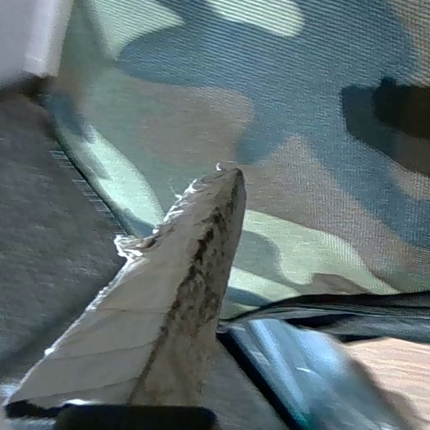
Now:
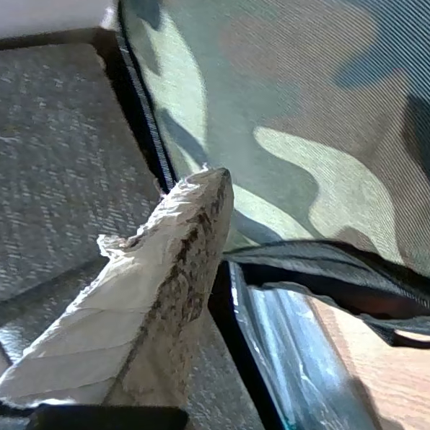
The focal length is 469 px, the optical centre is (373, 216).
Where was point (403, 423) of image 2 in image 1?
[405, 392]
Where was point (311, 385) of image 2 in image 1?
[316, 375]
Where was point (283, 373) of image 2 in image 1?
[287, 369]
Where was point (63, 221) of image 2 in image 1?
[43, 274]
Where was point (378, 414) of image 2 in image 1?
[381, 388]
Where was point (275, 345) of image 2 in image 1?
[274, 345]
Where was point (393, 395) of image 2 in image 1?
[390, 369]
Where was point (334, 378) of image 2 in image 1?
[335, 363]
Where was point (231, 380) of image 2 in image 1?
[240, 385]
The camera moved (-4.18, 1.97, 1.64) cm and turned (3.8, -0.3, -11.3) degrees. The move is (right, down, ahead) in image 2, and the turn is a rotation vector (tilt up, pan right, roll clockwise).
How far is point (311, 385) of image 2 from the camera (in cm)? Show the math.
In image 1: (316, 375)
Lens distortion: small
Corrected for the turn = (316, 375) rotated by (-3.8, 0.3, 11.3) degrees = (283, 396)
Shift in x = 283 - 311 = -28 px
Pixels from centre = 283 - 373 = -90 px
Depth = (focal length × move right - pixels from centre × move ahead) / shift = (469 × (-4.18) - (-90) × 1.64) / (-28) = (-1960.42 - (-147.6)) / (-28) = -1812.82 / (-28) = 64.7 cm
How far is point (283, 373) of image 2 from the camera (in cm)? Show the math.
In image 1: (287, 369)
Lens distortion: small
Corrected for the turn = (287, 369) rotated by (-3.8, 0.3, 11.3) degrees = (256, 384)
Shift in x = 256 - 283 = -27 px
Pixels from centre = 256 - 373 = -117 px
Depth = (focal length × move right - pixels from centre × move ahead) / shift = (469 × (-4.18) - (-117) × 1.64) / (-27) = (-1960.42 - (-191.88)) / (-27) = -1768.54 / (-27) = 65.5 cm
